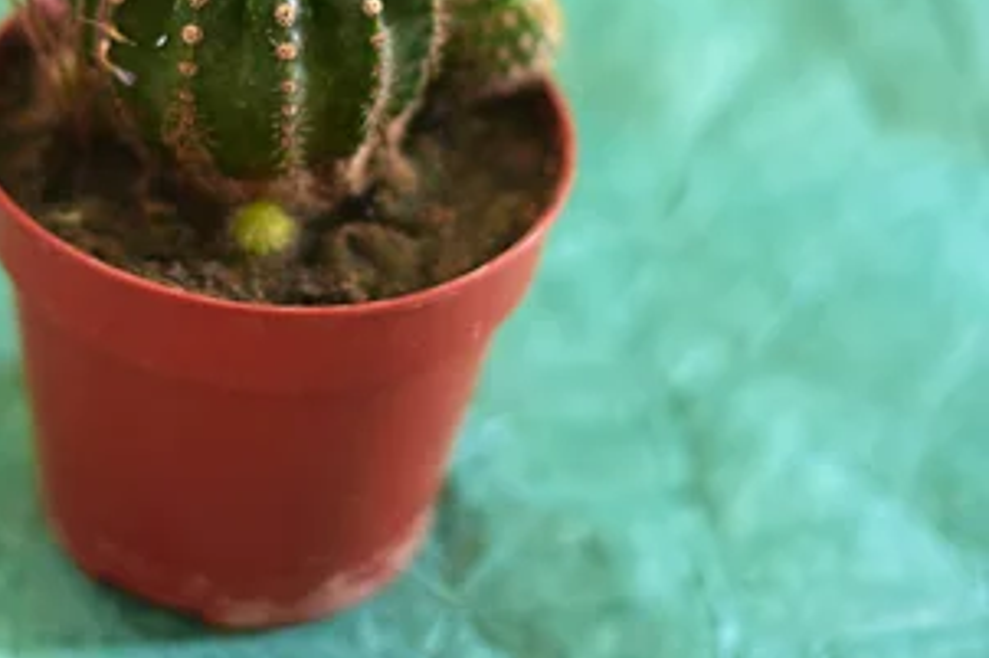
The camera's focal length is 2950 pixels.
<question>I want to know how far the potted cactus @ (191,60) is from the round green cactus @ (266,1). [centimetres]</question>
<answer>Estimated: 1.4 centimetres.</answer>
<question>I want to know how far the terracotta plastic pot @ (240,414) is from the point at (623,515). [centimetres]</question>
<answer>Estimated: 9.2 centimetres.</answer>
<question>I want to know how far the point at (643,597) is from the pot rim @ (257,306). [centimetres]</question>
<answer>Estimated: 10.1 centimetres.</answer>
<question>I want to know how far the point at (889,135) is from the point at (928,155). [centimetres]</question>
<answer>Estimated: 1.0 centimetres.</answer>
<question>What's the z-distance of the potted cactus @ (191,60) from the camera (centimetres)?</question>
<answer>The depth is 42.7 centimetres.</answer>
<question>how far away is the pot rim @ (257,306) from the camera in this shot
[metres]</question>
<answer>It's 0.431 metres away.</answer>
